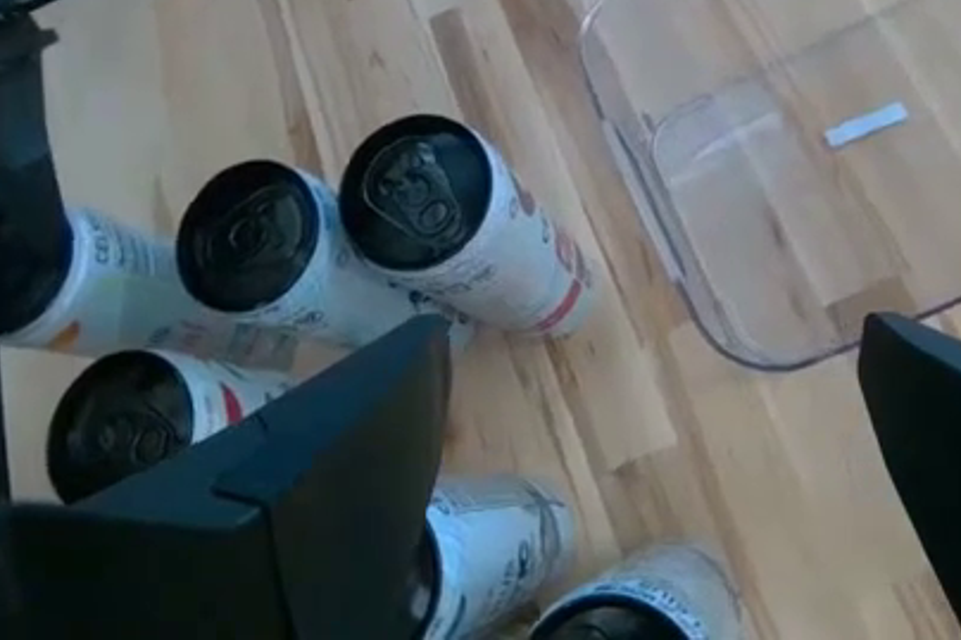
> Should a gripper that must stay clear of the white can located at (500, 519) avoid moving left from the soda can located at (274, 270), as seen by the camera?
No.
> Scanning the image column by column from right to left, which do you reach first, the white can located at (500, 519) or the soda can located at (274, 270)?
The white can.
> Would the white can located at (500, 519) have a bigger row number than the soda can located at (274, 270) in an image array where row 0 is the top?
Yes.
